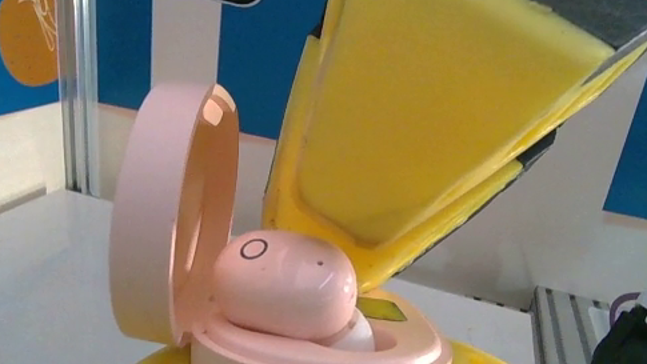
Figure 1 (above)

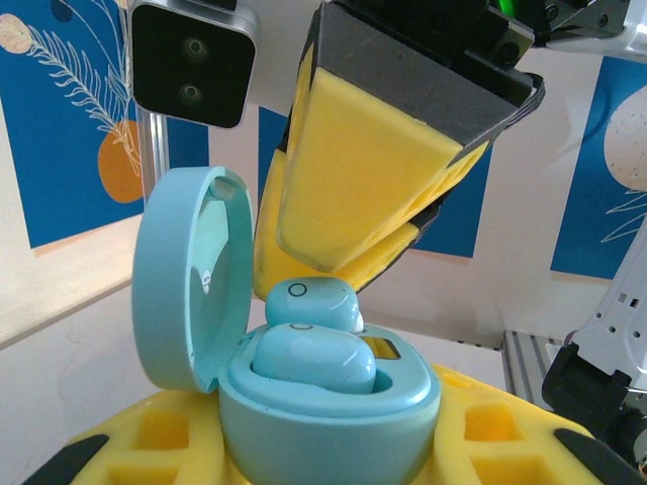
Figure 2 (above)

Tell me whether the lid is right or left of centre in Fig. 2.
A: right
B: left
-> B
